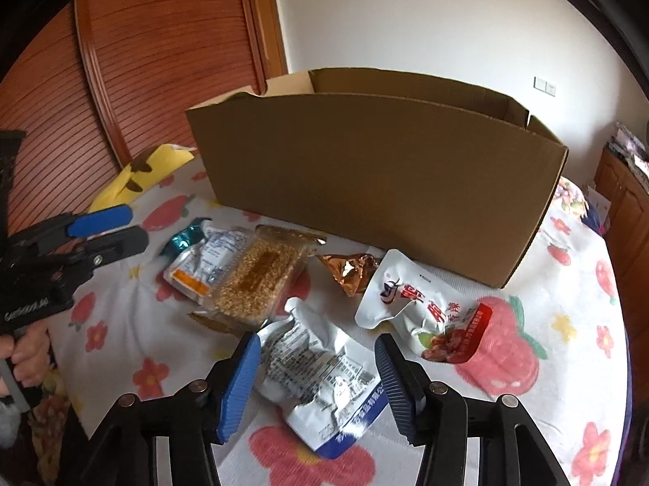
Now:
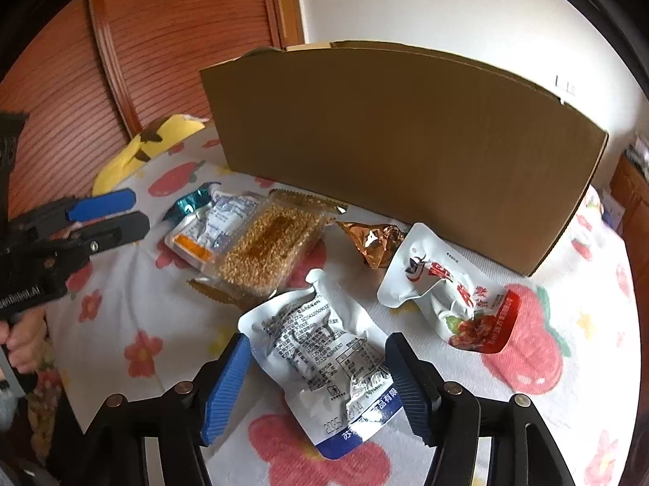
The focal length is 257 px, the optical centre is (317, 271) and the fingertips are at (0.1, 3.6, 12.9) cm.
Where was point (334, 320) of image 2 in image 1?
[314, 342]
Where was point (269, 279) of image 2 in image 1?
[260, 309]
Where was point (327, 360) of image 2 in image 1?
[312, 379]
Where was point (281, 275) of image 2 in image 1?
[270, 306]
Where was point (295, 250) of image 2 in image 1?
[281, 283]
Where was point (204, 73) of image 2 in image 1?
[189, 113]
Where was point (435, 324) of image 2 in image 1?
[409, 341]
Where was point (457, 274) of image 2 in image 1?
[429, 293]
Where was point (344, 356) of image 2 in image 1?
[326, 373]
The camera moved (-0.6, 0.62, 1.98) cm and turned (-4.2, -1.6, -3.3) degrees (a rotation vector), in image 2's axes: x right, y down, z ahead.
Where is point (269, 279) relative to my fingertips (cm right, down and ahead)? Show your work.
In image 1: (260, 309)
Lens distortion: small
With the camera's turn undone = (260, 309) rotated by (4.2, 1.6, 3.3) degrees = (266, 287)
Shift in y = 287 - 279 = 8 px, too small to triangulate
Depth by eye ~ 13.8 cm
Right of the camera = (x - centre x) * depth / focal length = (269 - 317) * 13.8 / 257 = -2.6 cm
Down from the camera = (y - centre y) * depth / focal length = (279 - 271) * 13.8 / 257 = 0.4 cm
Offset = (right, down, depth) - fingertips = (-2.6, 0.4, 13.8) - (0.1, 3.6, 12.9) = (-2.7, -3.2, 0.9) cm
Is that point where the fingertips would close? no
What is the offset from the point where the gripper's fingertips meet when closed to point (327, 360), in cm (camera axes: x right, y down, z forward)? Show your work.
In image 1: (312, 379)
Lens distortion: too large to triangulate
Depth by eye ~ 10.9 cm
Right of the camera ~ 0.5 cm
Down from the camera ~ 4.0 cm
Offset = (right, down, depth) - fingertips = (0.5, 4.0, 10.9) - (0.1, 3.6, 12.9) = (0.4, 0.4, -2.0) cm
Is that point where the fingertips would close? yes
